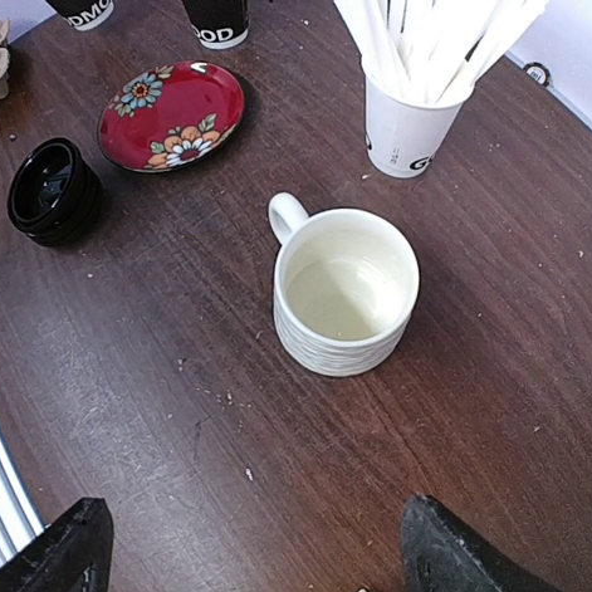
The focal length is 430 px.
What is the forward (approach-axis) distance from the jaw tips to the flower-painted plate at (176,112)?
A: 0.221 meters
B: 0.398 meters
Answer: B
How far forward must the end effector still travel before its fingertips come level with the cup at (347,269)?
A: 0.152 meters
B: 0.228 meters
C: 0.067 meters
D: 0.101 meters
Answer: B
Lateral offset, tool tip to the flower-painted plate at (176,112)?
A: 0.079 meters right
B: 0.079 meters left
Answer: B
